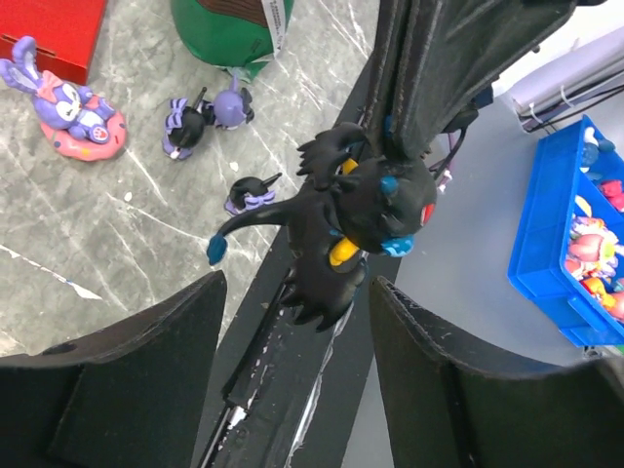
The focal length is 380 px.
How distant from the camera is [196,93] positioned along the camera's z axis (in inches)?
15.43

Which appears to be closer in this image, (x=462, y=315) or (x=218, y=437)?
(x=218, y=437)

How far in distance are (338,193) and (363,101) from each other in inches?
16.38

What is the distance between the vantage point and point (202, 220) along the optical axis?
358mm

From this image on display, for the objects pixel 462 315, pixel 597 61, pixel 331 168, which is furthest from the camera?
pixel 597 61

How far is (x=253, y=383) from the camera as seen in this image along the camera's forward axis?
1.114ft

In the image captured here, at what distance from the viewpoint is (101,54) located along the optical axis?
1.160 feet

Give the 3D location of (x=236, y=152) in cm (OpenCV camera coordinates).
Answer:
(-7.7, -8.7, 39.6)

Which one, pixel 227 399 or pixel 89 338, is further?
pixel 227 399

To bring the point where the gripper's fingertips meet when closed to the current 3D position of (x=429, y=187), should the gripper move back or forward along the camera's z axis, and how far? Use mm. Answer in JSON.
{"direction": "back", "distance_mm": 22}

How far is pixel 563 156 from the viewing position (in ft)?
2.073

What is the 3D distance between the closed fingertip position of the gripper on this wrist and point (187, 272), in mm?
217

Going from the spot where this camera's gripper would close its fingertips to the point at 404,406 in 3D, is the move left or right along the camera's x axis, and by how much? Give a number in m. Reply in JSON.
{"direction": "right", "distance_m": 0.028}

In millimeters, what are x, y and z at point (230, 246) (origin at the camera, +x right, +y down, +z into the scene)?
(-76, 9, 365)

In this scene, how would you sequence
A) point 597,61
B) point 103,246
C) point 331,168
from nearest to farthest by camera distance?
point 331,168 → point 103,246 → point 597,61

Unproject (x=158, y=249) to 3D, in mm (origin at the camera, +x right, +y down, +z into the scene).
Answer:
(-133, 11, 332)

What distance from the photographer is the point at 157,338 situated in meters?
0.086

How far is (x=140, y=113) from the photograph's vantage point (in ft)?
1.169

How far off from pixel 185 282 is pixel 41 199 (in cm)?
13.0

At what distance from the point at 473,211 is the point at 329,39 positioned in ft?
1.044

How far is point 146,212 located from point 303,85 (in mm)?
251

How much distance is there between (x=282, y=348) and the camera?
361 mm

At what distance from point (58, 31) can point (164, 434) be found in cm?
35.9

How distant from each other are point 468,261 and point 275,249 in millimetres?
287

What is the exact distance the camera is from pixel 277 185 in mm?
410

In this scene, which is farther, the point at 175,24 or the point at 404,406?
the point at 175,24

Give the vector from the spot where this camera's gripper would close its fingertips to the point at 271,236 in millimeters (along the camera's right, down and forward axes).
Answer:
(-34, -18, 241)
